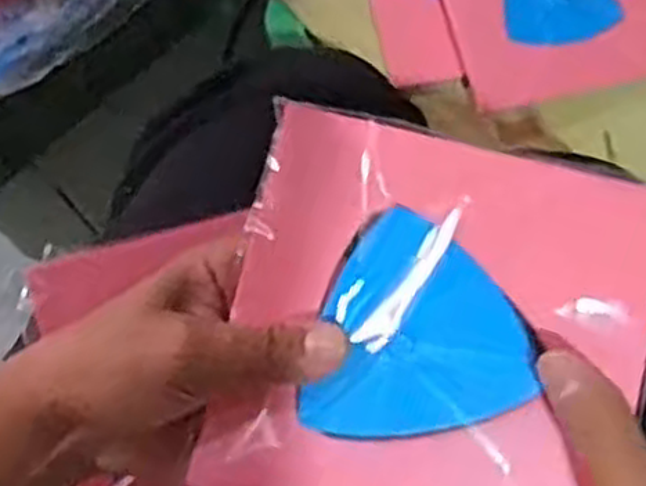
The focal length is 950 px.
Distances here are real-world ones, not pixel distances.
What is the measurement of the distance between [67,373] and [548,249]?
0.556ft

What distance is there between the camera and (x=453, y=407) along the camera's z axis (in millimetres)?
325

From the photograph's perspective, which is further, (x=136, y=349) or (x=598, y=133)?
(x=598, y=133)

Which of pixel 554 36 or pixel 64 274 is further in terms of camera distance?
pixel 554 36

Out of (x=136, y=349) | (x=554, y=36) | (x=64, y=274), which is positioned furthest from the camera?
(x=554, y=36)

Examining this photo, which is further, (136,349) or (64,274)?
(64,274)

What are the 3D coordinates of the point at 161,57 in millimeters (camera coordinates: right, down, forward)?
(-155, -177, 888)

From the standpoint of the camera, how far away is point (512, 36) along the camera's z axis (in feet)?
1.89

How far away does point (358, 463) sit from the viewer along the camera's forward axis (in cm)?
39.7

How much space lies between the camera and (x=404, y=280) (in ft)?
1.07

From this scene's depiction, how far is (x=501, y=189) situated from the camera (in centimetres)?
32.7

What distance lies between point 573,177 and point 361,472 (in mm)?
152

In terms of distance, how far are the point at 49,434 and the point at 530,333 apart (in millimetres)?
169

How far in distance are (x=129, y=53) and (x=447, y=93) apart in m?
0.40

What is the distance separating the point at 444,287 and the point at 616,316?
0.190 feet

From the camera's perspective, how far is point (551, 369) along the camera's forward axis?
1.015 ft

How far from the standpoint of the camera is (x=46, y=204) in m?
0.89

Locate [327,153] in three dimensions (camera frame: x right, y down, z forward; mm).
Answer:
(1, -32, 338)

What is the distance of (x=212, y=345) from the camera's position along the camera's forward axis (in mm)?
312

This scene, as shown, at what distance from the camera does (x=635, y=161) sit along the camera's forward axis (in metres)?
0.58

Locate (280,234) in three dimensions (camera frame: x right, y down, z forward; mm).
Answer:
(-15, -3, 338)

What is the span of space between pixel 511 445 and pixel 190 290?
158mm

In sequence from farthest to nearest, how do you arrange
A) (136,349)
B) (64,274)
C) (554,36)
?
(554,36), (64,274), (136,349)
